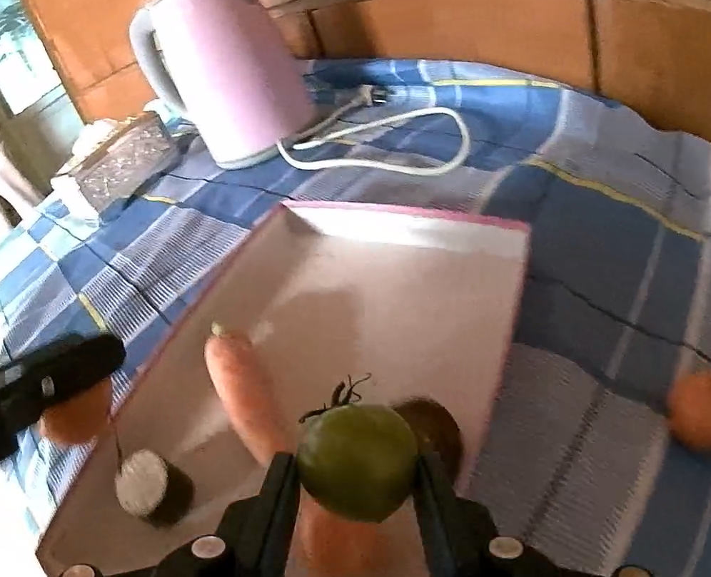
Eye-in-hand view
Find a green tomato and give the pixel.
<358, 463>

At which pixel can you see an orange fruit, and how far away, in centimeters?
<708, 410>, 14.4 cm

